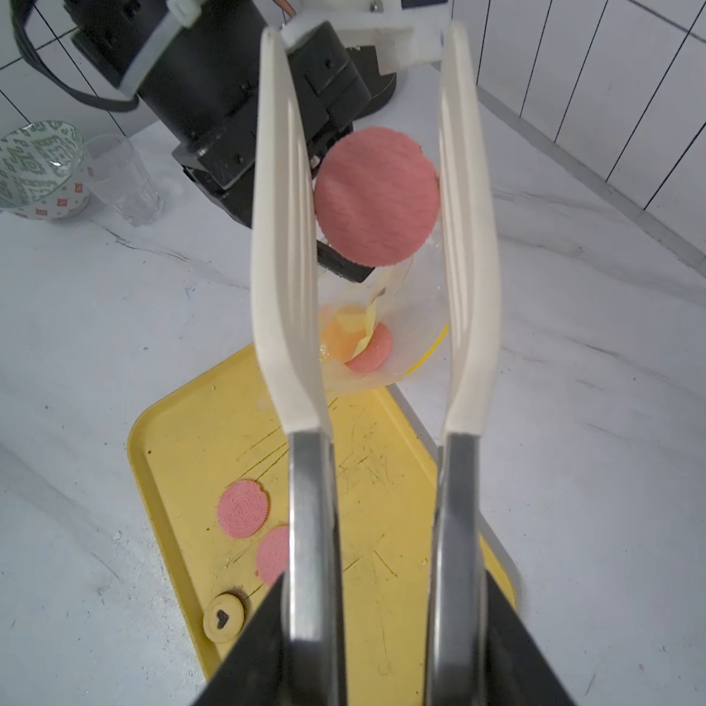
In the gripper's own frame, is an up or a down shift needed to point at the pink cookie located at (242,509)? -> To aim directly at the pink cookie located at (242,509), the end effector must shift, in its own frame, down.
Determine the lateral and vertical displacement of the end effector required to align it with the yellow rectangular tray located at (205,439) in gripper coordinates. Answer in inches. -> To center the yellow rectangular tray located at (205,439) on the tool axis, the gripper moves 6.5 in left and 5.3 in down.
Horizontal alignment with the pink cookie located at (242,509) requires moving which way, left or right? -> Left, judging by the image.
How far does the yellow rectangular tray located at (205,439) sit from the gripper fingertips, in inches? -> Around 12.4 in to the yellow rectangular tray located at (205,439).
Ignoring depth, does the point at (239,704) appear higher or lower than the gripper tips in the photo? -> The point at (239,704) is lower in the photo.
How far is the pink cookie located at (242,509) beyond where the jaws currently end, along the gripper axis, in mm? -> About 186 mm.
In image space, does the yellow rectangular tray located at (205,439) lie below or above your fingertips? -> The yellow rectangular tray located at (205,439) appears above the fingertips in the photo.
